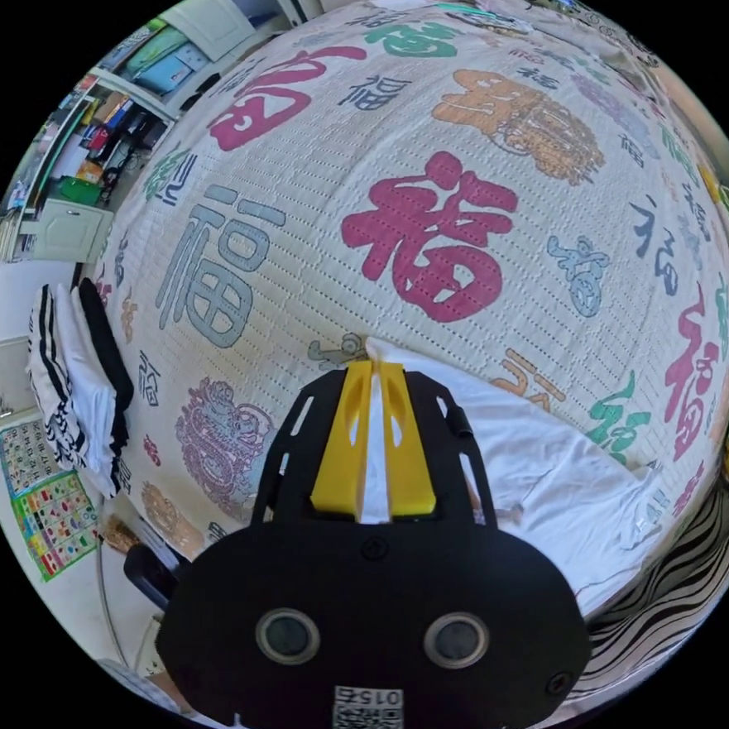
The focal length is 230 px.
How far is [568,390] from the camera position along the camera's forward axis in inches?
5.58

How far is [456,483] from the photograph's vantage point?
61mm

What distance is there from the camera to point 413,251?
0.156 meters

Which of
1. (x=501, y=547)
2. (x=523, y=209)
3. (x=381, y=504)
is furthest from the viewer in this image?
(x=381, y=504)

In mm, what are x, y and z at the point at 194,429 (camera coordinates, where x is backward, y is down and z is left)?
(-220, 71, 195)

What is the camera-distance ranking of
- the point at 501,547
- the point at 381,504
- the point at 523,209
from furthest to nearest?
the point at 381,504, the point at 523,209, the point at 501,547

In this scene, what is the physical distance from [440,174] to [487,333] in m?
0.133

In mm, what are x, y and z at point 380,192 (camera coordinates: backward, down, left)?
(-154, -135, -10)

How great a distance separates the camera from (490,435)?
0.158 m

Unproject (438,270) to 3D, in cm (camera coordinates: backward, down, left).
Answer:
(-15.4, -6.8, -5.2)

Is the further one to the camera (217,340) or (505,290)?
(217,340)

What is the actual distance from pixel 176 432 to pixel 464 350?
0.328 m

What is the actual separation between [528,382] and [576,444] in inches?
3.24

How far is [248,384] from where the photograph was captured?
0.196 m

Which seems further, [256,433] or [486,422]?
[256,433]

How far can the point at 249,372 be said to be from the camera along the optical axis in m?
0.194

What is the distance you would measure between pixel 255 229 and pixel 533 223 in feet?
0.768

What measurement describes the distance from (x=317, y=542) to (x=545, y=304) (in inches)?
7.74

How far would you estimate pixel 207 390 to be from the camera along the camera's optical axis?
0.207 m

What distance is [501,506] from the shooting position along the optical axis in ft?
0.526

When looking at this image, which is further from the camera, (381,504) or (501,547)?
(381,504)

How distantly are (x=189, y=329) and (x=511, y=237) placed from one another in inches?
12.05

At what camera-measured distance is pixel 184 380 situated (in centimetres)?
21.3
